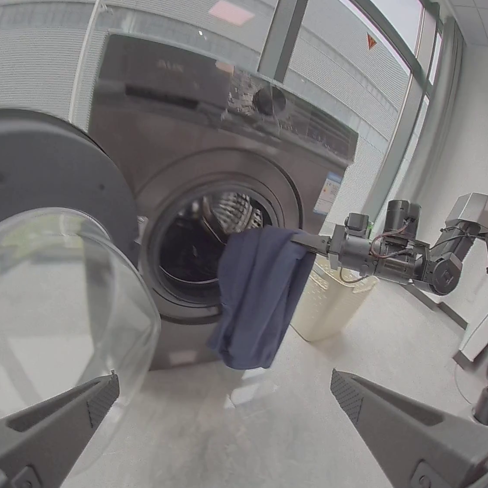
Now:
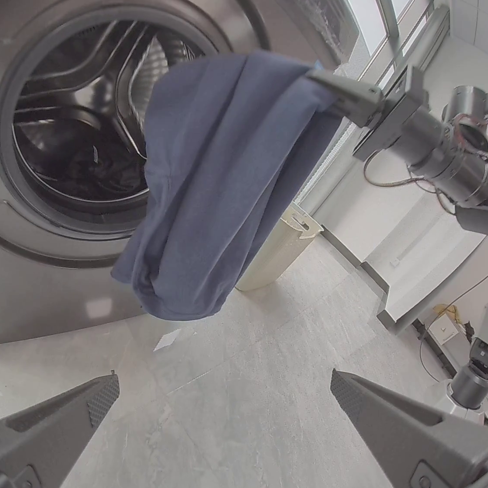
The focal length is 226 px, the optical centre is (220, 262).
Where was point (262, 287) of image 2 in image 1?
[328, 337]
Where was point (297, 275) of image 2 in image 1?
[364, 324]
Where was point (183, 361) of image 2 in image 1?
[257, 395]
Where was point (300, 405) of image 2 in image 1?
[357, 439]
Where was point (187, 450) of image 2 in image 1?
[254, 460]
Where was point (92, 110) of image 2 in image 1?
[186, 219]
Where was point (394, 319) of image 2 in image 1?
[470, 358]
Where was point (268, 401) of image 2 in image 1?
[327, 433]
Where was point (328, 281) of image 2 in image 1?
[397, 328]
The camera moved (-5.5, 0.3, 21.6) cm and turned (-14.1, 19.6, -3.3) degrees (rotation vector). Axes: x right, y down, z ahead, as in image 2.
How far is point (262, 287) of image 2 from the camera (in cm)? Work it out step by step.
Same point in image 1: (328, 337)
Lens distortion: too large to triangulate
Estimated depth ~ 103.6 cm
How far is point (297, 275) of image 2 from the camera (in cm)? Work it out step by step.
Same point in image 1: (364, 324)
Lens distortion: too large to triangulate
Estimated depth ~ 132.4 cm
